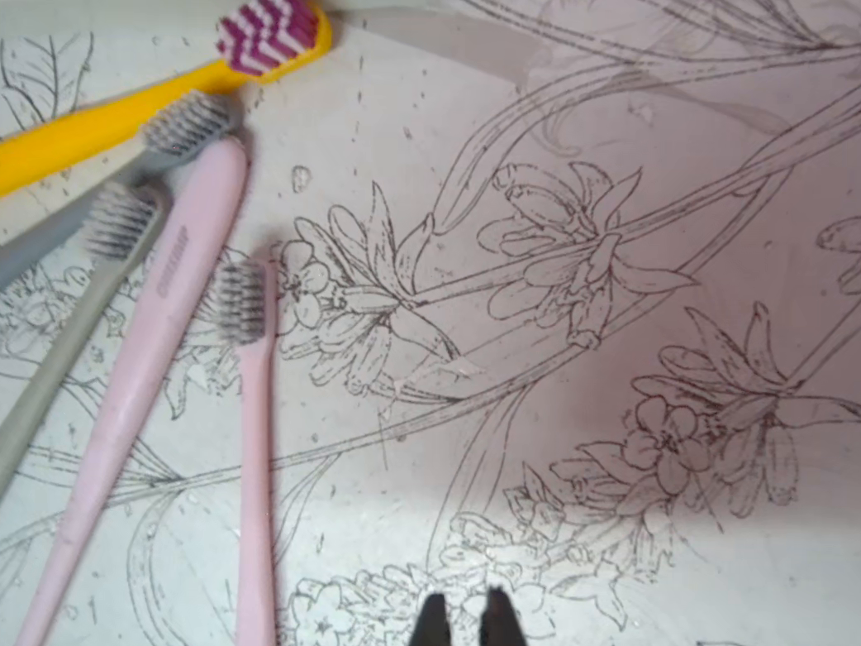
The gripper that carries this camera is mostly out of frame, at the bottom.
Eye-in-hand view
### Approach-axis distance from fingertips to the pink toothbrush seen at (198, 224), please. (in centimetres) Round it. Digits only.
8

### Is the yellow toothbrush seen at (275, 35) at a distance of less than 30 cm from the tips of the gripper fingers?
Yes

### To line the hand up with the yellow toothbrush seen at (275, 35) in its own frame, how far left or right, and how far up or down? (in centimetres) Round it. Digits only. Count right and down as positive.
(-4, -8)

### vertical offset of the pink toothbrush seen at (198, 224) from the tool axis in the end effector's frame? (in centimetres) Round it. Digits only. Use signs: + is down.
-4

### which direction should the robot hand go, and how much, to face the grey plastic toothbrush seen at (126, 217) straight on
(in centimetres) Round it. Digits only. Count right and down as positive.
(-9, -4)

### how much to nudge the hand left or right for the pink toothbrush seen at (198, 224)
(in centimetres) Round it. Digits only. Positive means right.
-7

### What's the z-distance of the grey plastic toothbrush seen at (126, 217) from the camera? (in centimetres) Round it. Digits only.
15

